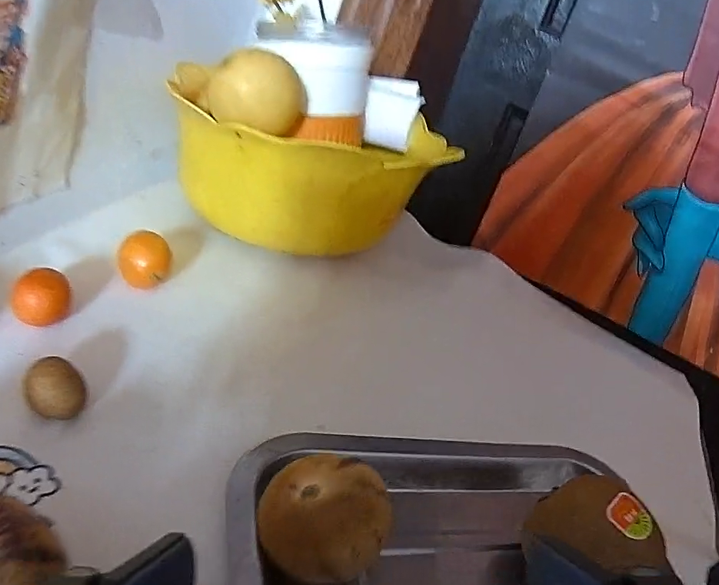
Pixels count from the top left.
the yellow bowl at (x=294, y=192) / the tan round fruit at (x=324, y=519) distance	22.2 cm
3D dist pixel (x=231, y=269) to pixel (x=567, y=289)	52.7 cm
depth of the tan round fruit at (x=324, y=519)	17.8 cm
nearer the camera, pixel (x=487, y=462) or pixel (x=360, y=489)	pixel (x=360, y=489)
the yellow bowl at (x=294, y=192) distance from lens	35.0 cm
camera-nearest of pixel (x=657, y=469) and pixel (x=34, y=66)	pixel (x=34, y=66)
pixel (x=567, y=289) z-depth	74.7 cm
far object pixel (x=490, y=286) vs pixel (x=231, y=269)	pixel (x=490, y=286)
